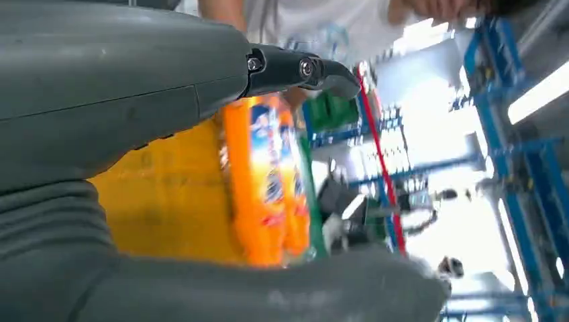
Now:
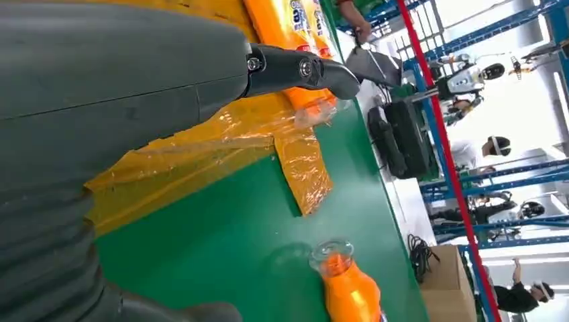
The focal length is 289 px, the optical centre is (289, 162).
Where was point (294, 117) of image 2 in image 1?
hidden
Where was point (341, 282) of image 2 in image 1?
out of view
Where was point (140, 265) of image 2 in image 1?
out of view
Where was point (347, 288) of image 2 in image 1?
out of view
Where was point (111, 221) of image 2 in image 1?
out of view
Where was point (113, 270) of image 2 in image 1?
out of view
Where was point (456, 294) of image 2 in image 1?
out of view
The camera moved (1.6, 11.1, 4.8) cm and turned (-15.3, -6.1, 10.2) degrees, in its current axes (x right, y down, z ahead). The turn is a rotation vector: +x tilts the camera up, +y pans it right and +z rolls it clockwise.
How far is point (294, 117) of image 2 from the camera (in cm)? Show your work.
Same point in image 1: hidden, so can't triangulate
Estimated depth ≈ 42.6 cm
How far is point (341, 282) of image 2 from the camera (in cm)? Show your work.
Same point in image 1: out of view, so can't triangulate
Estimated depth ≈ 34.6 cm
